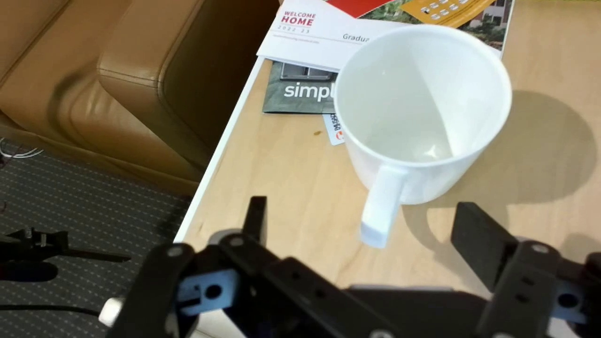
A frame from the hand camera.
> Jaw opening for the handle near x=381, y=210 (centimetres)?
Just about 1.6 cm.
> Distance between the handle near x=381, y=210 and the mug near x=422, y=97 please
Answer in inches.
The distance is about 4.2 in.
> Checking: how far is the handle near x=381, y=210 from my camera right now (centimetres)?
It's about 17.3 cm away.
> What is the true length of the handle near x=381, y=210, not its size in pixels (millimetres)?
Around 42 mm, longest side.
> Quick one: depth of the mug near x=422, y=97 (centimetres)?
Around 23.9 cm.
